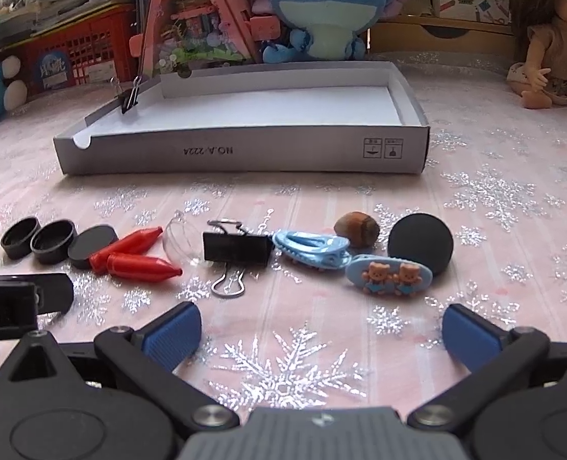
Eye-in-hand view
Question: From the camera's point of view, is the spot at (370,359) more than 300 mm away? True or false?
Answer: False

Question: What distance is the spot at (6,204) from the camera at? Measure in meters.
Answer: The camera is 0.270 m from the spot at (6,204).

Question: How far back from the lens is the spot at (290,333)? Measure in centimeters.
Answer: 15.5 cm.

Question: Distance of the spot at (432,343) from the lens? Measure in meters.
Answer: Roughly 0.142 m.

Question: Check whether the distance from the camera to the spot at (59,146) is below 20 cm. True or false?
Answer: False

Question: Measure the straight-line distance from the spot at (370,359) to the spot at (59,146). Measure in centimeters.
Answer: That's roughly 29.1 cm.

